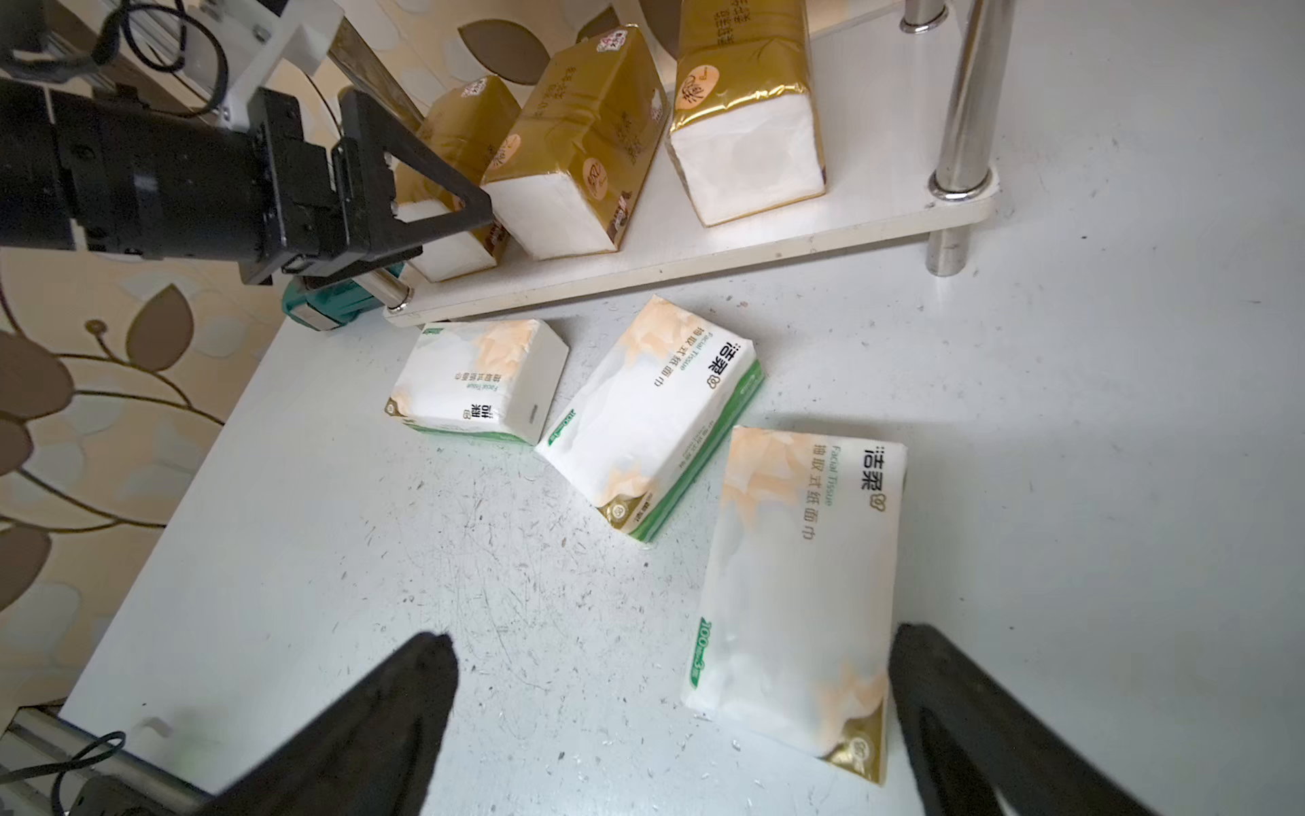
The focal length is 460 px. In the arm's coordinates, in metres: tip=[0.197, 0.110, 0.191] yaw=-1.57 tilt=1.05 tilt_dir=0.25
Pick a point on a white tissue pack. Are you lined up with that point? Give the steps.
White tissue pack: at (786, 672)
Going straight down, the gripper lands at: (779, 677)
Error right in the picture ≈ 0.003 m
Error up in the picture ≈ 0.002 m
Picture right, in the arm's axes = (cos(yaw), sin(yaw)) = (cos(-1.57), sin(-1.57)) = (0.001, -1.000)
Picture up, in the arm's axes = (-sin(yaw), cos(yaw)) = (1.000, 0.001)
Move = error right * picture right + error up * picture up = 0.003 * (0.001, -1.000) + 0.002 * (1.000, 0.001) = (0.002, -0.003) m
Goal = tip + move = (0.197, 0.110) + (0.002, -0.003) = (0.199, 0.107) m
Length of the move = sqrt(0.002^2 + (-0.003)^2) = 0.004 m
Lined up (within 0.02 m)? 0.004 < 0.02, so yes
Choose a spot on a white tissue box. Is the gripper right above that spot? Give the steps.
White tissue box: at (636, 434)
Going straight down, the gripper lands at: (779, 677)
Error right in the picture ≈ -0.074 m
Error up in the picture ≈ 0.123 m
Picture right, in the arm's axes = (cos(yaw), sin(yaw)) = (cos(-1.57), sin(-1.57)) = (0.001, -1.000)
Picture up, in the arm's axes = (-sin(yaw), cos(yaw)) = (1.000, 0.001)
Move = error right * picture right + error up * picture up = -0.074 * (0.001, -1.000) + 0.123 * (1.000, 0.001) = (0.123, 0.074) m
Goal = tip + move = (0.197, 0.110) + (0.123, 0.074) = (0.320, 0.184) m
Length of the move = sqrt(0.123^2 + 0.074^2) = 0.144 m
Lined up (within 0.02 m)? 0.144 >= 0.02, so no
